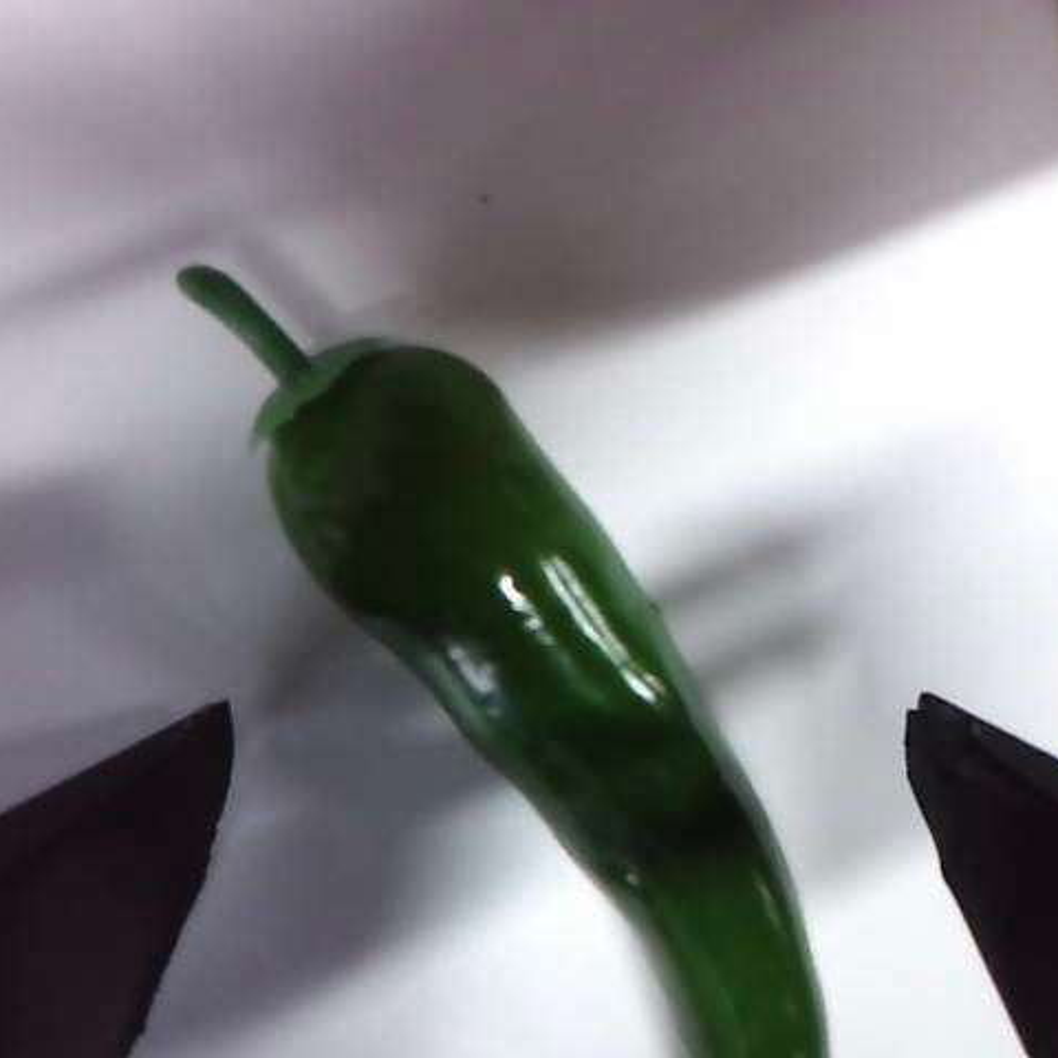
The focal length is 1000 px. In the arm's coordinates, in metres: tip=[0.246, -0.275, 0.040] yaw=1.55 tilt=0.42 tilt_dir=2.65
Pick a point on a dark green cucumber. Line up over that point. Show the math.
Dark green cucumber: at (512, 642)
Spot straight below the gripper: (573, 732)
Gap right in the picture ~ -0.010 m
Gap up in the picture ~ 0.013 m
Picture right, in the arm's axes = (cos(yaw), sin(yaw)) = (cos(1.55), sin(1.55)) = (0.021, 1.000)
Picture up, in the arm's axes = (-sin(yaw), cos(yaw)) = (-1.000, 0.021)
Move = gap right * picture right + gap up * picture up = -0.010 * (0.021, 1.000) + 0.013 * (-1.000, 0.021) = (-0.013, -0.010) m
Goal = tip + move = (0.246, -0.275) + (-0.013, -0.010) = (0.233, -0.285) m
Distance to move = sqrt((-0.013)**2 + (-0.010)**2) = 0.016 m
Lined up before the move (within 0.02 m)? 0.016 < 0.02, so yes
